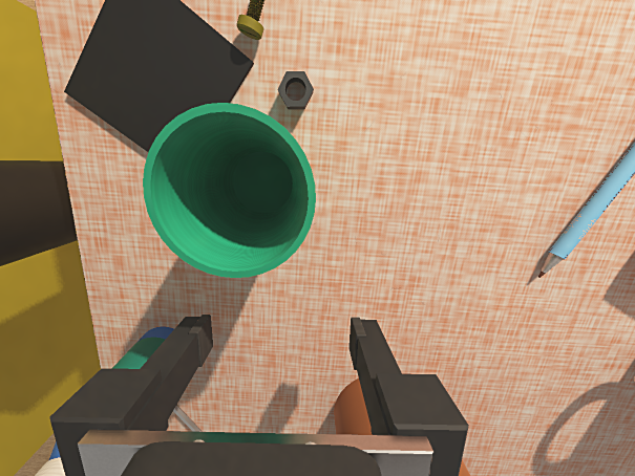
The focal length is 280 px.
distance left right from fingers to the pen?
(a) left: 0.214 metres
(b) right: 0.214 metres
(b) right: 0.214 metres
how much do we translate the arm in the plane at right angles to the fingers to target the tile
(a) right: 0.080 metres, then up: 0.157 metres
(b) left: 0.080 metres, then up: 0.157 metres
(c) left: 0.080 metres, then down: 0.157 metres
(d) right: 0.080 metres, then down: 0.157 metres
(b) left: 0.080 metres, then up: 0.157 metres
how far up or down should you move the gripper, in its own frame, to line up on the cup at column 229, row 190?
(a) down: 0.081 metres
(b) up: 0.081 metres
(b) up: 0.081 metres
